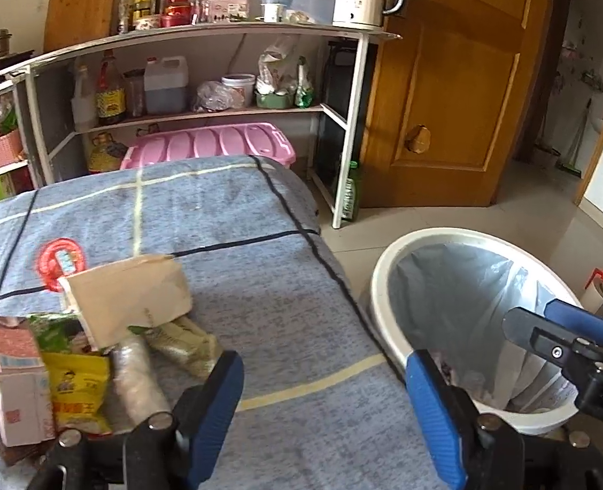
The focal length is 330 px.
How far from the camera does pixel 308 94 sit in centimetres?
118.2

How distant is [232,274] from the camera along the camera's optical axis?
0.860 ft

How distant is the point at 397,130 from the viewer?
118.2 centimetres

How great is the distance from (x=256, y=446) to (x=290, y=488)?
3.1 centimetres

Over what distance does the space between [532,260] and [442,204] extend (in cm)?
121.7

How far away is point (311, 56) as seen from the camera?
1197 millimetres

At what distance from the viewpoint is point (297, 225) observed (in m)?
0.331

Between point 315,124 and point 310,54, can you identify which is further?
point 315,124

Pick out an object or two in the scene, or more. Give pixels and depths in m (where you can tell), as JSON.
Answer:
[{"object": "green bottle", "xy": [352, 193], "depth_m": 1.203}, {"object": "clear wrapped roll", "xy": [136, 380]}, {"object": "pink-lidded storage box", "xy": [210, 147], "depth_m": 0.988}, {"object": "blue-grey checked table", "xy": [275, 251], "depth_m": 0.289}, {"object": "yellow snack packet", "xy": [77, 390], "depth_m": 0.142}, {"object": "metal shelf rack", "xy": [200, 38]}]

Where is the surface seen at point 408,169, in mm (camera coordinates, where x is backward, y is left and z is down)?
(-1292, -437, -320)

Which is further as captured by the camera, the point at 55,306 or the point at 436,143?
the point at 436,143

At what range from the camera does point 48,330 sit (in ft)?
0.536

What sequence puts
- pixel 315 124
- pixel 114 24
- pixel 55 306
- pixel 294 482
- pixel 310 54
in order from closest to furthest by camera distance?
pixel 294 482, pixel 55 306, pixel 114 24, pixel 310 54, pixel 315 124

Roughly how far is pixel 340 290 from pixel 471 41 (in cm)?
125.7

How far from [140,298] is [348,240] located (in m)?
1.053

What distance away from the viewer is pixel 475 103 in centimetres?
115.2

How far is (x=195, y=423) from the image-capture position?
7.3 cm

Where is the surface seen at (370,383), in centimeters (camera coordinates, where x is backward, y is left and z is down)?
(-19.3, -4.4, 8.8)
